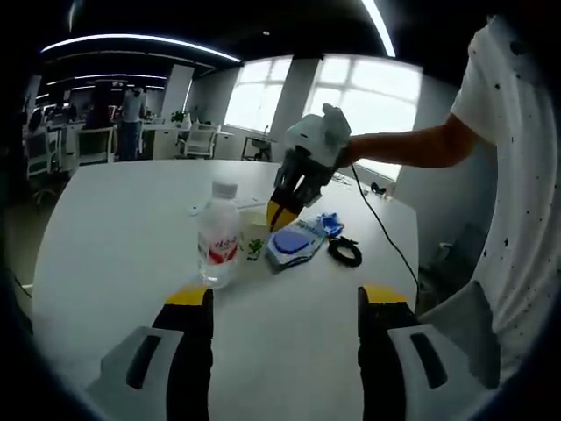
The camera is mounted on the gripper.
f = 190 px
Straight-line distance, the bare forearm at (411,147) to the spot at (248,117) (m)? 4.061 m
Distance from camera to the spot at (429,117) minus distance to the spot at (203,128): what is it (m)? -1.039 m
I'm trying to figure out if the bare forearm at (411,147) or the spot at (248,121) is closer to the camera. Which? the bare forearm at (411,147)
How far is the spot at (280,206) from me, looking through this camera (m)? 0.285 m
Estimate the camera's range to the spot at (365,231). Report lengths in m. 0.677 m
